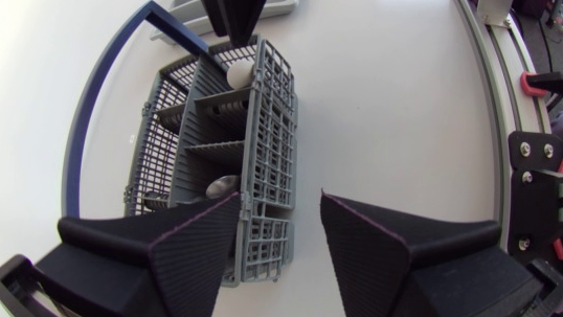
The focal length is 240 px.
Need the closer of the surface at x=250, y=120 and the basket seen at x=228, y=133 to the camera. The surface at x=250, y=120.
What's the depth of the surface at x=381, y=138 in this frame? 0.250m.
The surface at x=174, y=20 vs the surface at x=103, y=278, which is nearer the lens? The surface at x=103, y=278.
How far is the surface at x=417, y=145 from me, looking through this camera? 0.231m.
